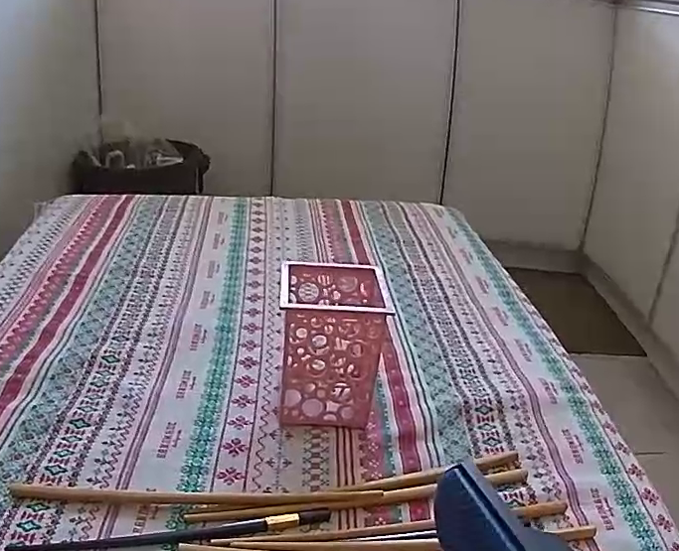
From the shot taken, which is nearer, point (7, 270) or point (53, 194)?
point (7, 270)

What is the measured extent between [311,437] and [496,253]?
116.7cm

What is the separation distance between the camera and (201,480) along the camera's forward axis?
376mm

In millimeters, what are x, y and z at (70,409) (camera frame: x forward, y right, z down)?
(417, -198, 101)

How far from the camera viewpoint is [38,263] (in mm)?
614

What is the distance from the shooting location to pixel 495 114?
135.1 centimetres

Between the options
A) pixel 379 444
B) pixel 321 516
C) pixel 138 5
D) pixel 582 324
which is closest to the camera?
pixel 321 516

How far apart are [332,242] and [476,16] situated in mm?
798

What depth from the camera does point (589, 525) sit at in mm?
361

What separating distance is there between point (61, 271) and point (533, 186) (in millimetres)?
1148

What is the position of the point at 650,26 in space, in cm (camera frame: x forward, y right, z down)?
(112.1, 69.9, -52.3)

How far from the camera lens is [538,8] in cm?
125.2

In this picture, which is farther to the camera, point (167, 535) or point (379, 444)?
point (379, 444)

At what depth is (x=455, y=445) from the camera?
43.9cm

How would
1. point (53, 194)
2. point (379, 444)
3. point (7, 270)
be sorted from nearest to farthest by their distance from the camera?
point (379, 444) < point (7, 270) < point (53, 194)

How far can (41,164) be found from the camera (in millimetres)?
980

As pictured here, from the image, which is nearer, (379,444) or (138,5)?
(379,444)

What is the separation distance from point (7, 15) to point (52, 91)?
232 millimetres

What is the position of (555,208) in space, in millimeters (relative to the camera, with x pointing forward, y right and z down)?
(1461, 545, -165)

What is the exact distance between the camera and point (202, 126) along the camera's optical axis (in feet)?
4.330

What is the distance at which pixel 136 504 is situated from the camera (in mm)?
346

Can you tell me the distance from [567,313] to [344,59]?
0.749m

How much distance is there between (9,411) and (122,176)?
0.767 meters
